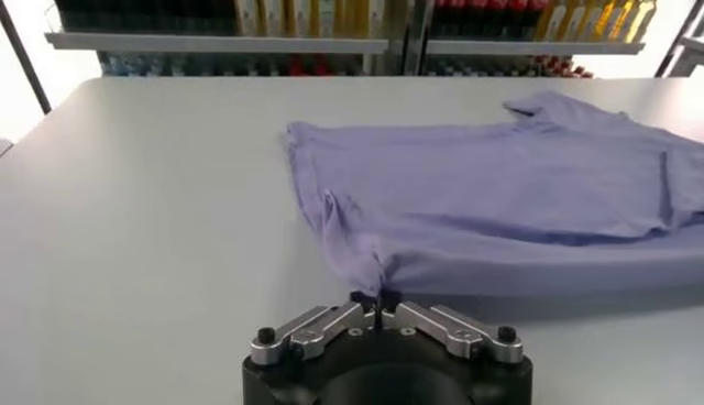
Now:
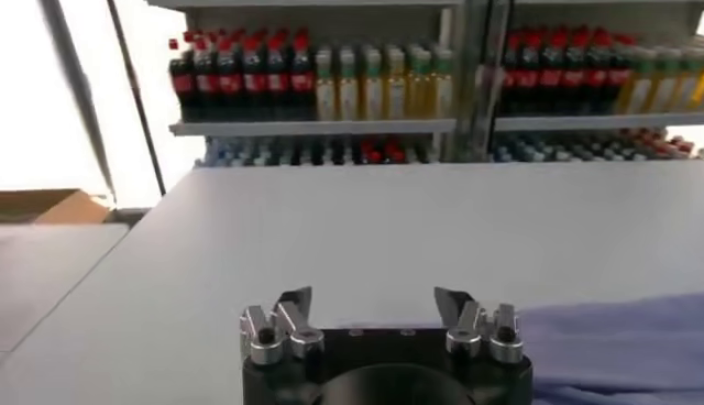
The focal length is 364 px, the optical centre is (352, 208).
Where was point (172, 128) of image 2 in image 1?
[50, 37]
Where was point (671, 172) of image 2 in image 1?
[586, 89]
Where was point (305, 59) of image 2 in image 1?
out of view
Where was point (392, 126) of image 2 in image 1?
[321, 44]
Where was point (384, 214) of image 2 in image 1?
[328, 124]
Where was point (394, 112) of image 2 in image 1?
[324, 30]
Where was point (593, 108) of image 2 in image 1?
[515, 33]
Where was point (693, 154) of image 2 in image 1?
[591, 83]
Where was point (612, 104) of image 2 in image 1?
[531, 30]
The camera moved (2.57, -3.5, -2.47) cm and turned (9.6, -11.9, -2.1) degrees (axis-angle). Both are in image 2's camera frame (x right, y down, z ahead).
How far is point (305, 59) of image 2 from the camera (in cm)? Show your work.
Same point in image 1: out of view, so can't triangulate
Depth by eye ~ 105.6 cm
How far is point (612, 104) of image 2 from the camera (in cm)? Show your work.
Same point in image 1: (531, 30)
Lens distortion: small
Corrected for the turn = (531, 30) rotated by (-9.6, 11.9, 2.1) degrees = (626, 91)
Parallax in x = 626 - 612 = 14 px
Pixels from centre = 626 - 352 = 274 px
Depth = (focal length * move right - pixels from centre * move ahead) / parallax = (364 * 2.57 - 274 * (-2.47)) / 14 = (935.48 - (-676.78)) / 14 = 1612.26 / 14 = 115.2 cm
